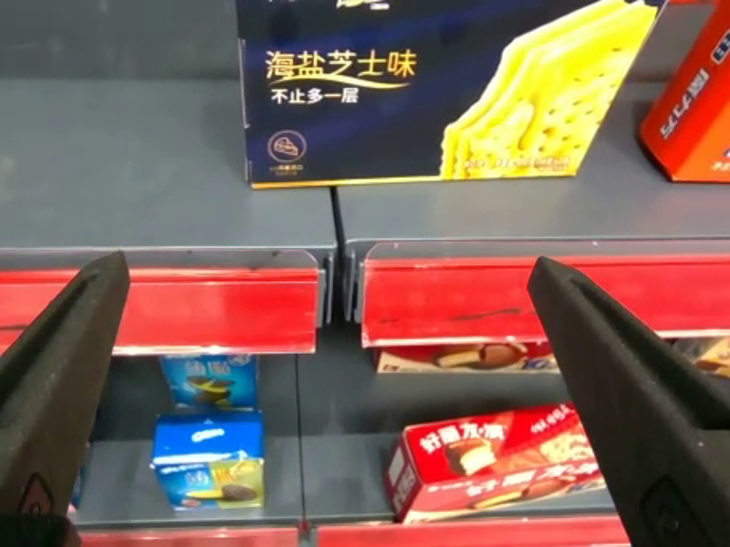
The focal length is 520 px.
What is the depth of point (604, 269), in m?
0.22
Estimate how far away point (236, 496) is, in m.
0.51
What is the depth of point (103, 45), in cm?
32.1
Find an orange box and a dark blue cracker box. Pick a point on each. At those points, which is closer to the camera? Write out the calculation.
Orange box: at (725, 125), depth ≈ 22.6 cm
Dark blue cracker box: at (207, 447), depth ≈ 45.2 cm
Depths: 22.6 < 45.2
Closer: orange box
